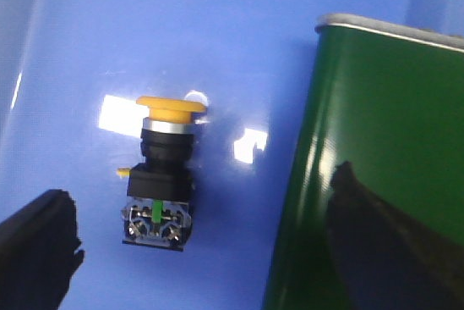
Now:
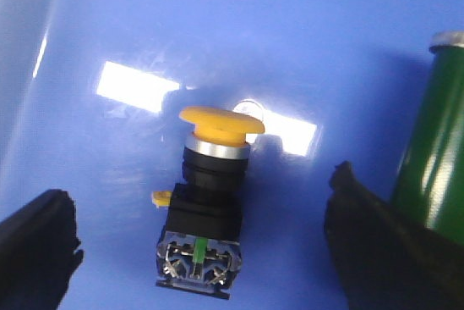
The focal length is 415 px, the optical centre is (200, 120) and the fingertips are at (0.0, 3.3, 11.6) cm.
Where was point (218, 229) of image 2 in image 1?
[170, 193]
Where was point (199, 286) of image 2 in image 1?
[157, 242]
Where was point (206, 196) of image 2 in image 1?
[159, 166]
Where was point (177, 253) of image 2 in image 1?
[139, 216]
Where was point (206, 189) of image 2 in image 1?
[159, 159]
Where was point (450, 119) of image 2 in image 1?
[329, 83]
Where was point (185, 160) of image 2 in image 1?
[143, 139]
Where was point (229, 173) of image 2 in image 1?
[177, 145]
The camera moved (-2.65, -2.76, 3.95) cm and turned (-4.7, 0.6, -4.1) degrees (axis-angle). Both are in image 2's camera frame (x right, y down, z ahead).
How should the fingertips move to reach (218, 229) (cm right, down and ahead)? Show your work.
Match in image 1: (170, 193)
Lens distortion: small
Without the rotation = (170, 193) rotated by (4.7, -0.6, 4.1) degrees = (162, 156)
Disparity in y = 156 - 229 = -73 px
Pixels from centre = 156 - 120 = 36 px
Depth = (focal length · move down - pixels from centre · move ahead) / disparity = (415 · (-2.76) - 36 · 3.95) / (-73) = (-1145.4 - 142.2) / (-73) = -1287.6 / (-73) = 17.6 cm
Right of the camera = (x - centre x) · depth / focal length = (218 - 200) · 17.6 / 415 = 0.8 cm
Down from the camera = (y - centre y) · depth / focal length = (229 - 120) · 17.6 / 415 = 4.6 cm
From the fingertips = (right, down, depth) - fingertips = (0.8, 4.6, 17.6) - (0.0, 3.3, 11.6) = (0.8, 1.3, 6.0) cm
Would the fingertips close on that exact spot? no
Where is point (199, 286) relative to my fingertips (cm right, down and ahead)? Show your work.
Match in image 1: (157, 242)
Lens distortion: small
Without the rotation = (157, 242) rotated by (4.7, -0.6, 4.1) degrees = (146, 203)
Disparity in y = 203 - 286 = -83 px
Pixels from centre = 203 - 120 = 83 px
Depth = (focal length · move down - pixels from centre · move ahead) / disparity = (415 · (-2.76) - 83 · 3.95) / (-83) = (-1145.4 - 327.85) / (-83) = -1473.25 / (-83) = 17.8 cm
Right of the camera = (x - centre x) · depth / focal length = (199 - 200) · 17.8 / 415 = 0.0 cm
Down from the camera = (y - centre y) · depth / focal length = (286 - 120) · 17.8 / 415 = 7.1 cm
From the fingertips = (right, down, depth) - fingertips = (0.0, 7.1, 17.8) - (0.0, 3.3, 11.6) = (0.0, 3.8, 6.2) cm
Would the fingertips close on that exact spot? no
